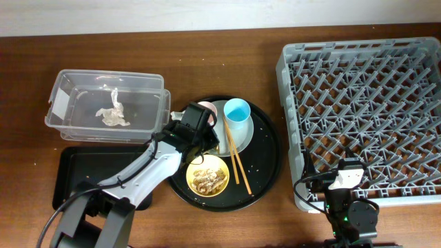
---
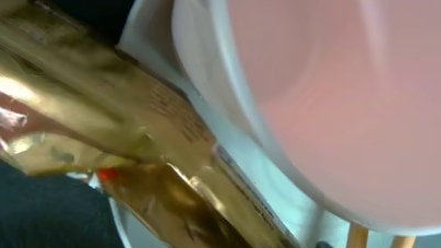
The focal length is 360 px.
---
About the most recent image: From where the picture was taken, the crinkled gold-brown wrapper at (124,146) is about 3.1 in away.
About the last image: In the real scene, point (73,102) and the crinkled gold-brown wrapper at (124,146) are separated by 0.5 in, point to point.
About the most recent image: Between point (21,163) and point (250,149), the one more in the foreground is point (21,163).
